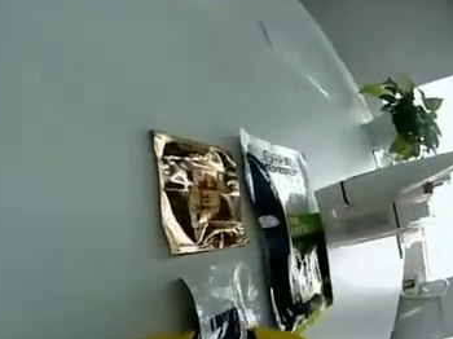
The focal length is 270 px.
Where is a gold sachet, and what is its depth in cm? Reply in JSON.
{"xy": [198, 210], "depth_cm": 14.2}
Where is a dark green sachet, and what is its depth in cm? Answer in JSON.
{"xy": [289, 232], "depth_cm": 19.9}
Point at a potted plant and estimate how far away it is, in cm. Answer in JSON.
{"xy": [403, 115], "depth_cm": 86.3}
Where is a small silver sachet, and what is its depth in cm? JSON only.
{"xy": [219, 322], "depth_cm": 13.5}
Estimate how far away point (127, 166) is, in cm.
12.0
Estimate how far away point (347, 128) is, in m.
0.60
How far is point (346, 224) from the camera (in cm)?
24.9
